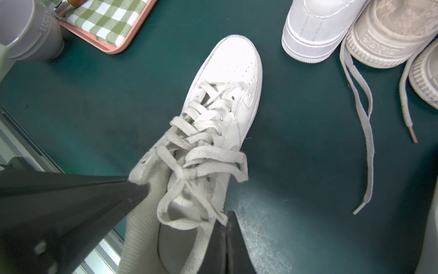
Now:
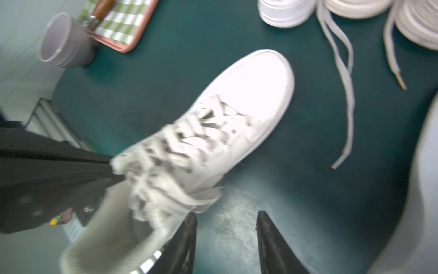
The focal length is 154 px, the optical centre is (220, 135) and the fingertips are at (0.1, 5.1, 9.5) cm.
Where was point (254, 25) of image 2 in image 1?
[272, 50]
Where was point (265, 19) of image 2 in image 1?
[287, 50]
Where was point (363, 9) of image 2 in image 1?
[383, 61]
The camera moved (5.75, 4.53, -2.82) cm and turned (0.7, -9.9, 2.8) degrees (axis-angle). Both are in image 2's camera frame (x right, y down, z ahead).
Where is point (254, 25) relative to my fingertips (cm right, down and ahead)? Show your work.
In image 1: (272, 50)
Lens distortion: small
Corrected for the turn = (272, 50) rotated by (-0.7, 9.9, -2.8) degrees = (299, 43)
Parallax in x = 299 - 254 = 45 px
Pixels from centre = 299 - 220 = 79 px
Depth = (focal length · move right - pixels from centre · move ahead) / parallax = (154 · 5.75 - 79 · (-2.82)) / 45 = (885.5 - (-222.78)) / 45 = 1108.28 / 45 = 24.6 cm
Right of the camera ≈ 5.5 cm
Down from the camera ≈ -16.4 cm
From the fingertips = (right, down, depth) - fingertips = (5.5, -16.4, 24.6) - (0.1, 5.1, 9.5) = (5.4, -21.5, 15.1) cm
Between the fingers? no
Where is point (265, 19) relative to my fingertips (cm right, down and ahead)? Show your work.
In image 1: (287, 50)
Lens distortion: small
Corrected for the turn = (287, 50) rotated by (-0.7, 9.9, -2.8) degrees = (316, 40)
Parallax in x = 316 - 265 = 51 px
Pixels from centre = 316 - 220 = 96 px
Depth = (focal length · move right - pixels from centre · move ahead) / parallax = (154 · 5.75 - 96 · (-2.82)) / 51 = (885.5 - (-270.72)) / 51 = 1156.22 / 51 = 22.7 cm
Right of the camera ≈ 6.6 cm
Down from the camera ≈ -15.9 cm
From the fingertips = (right, down, depth) - fingertips = (6.6, -15.9, 22.7) - (0.1, 5.1, 9.5) = (6.5, -21.0, 13.2) cm
Between the fingers? no
